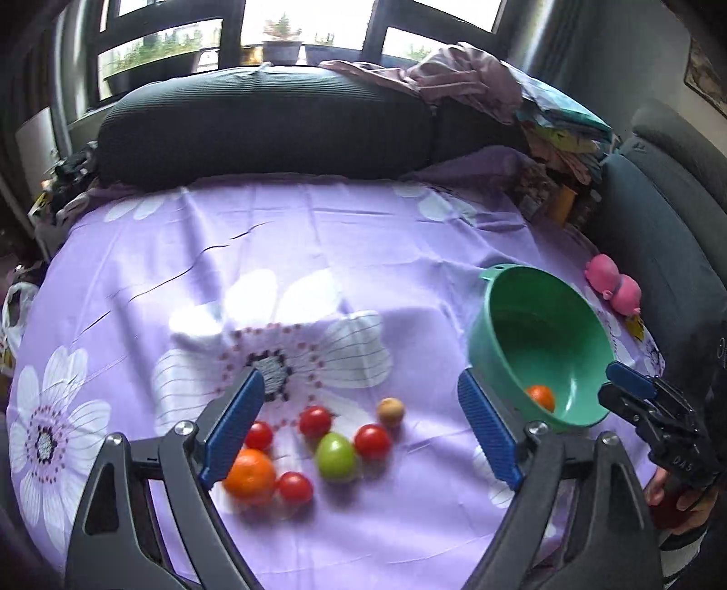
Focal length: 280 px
What's the depth of the spot at (x=356, y=174) in this frame? No need to be exact.
53 centimetres
Looking at this photo, what's the depth of the spot at (x=187, y=435)? No need to be exact.
6 centimetres
Compute the norm of the vector from the spot at (x=246, y=445) to the spot at (x=356, y=174). No need to be exact.
51 centimetres
Report the depth value at the spot at (x=399, y=95). No need to be exact.
47 centimetres
